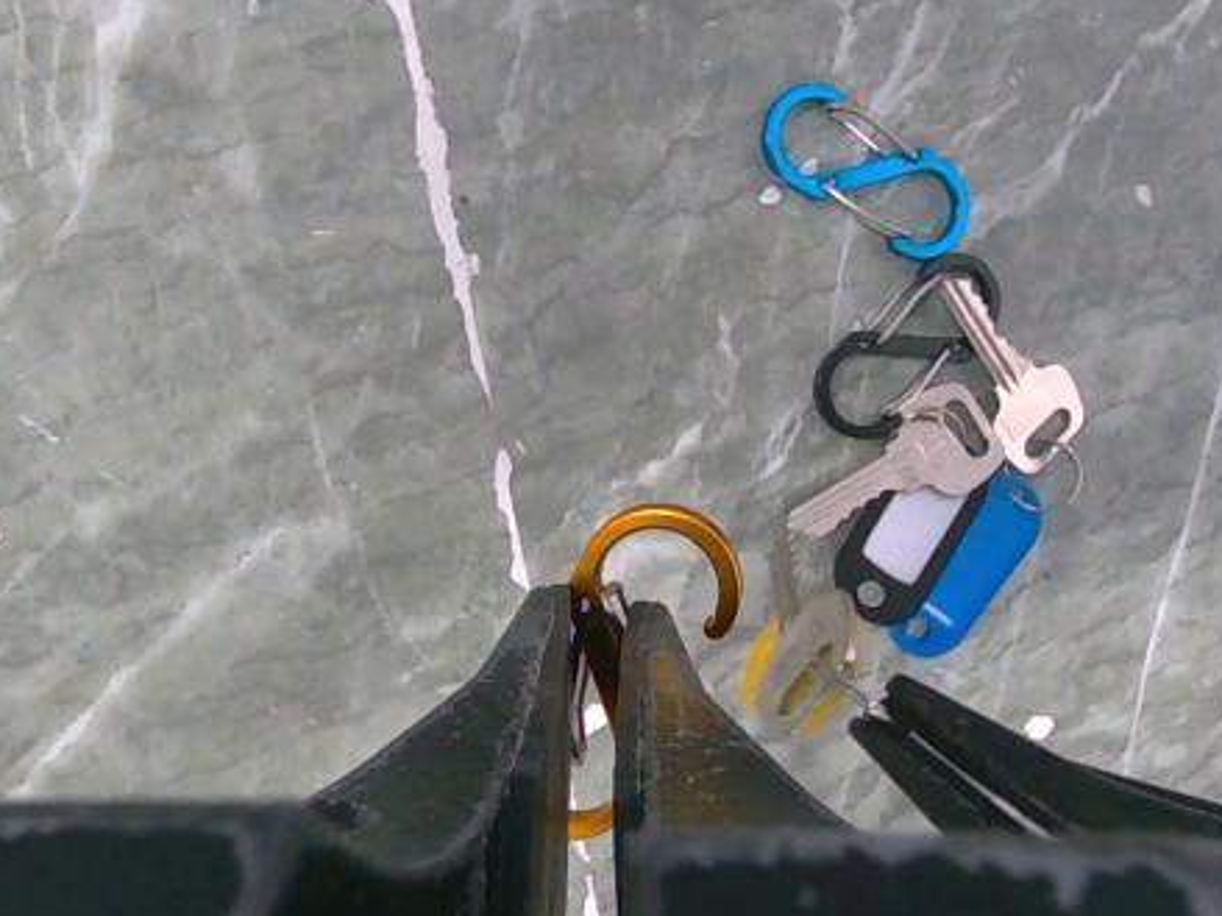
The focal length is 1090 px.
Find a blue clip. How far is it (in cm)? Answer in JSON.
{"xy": [894, 160], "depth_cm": 23.7}
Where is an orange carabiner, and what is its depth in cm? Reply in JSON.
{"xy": [597, 627], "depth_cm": 15.7}
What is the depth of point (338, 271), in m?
0.221
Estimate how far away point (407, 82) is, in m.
0.219
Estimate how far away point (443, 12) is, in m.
0.219
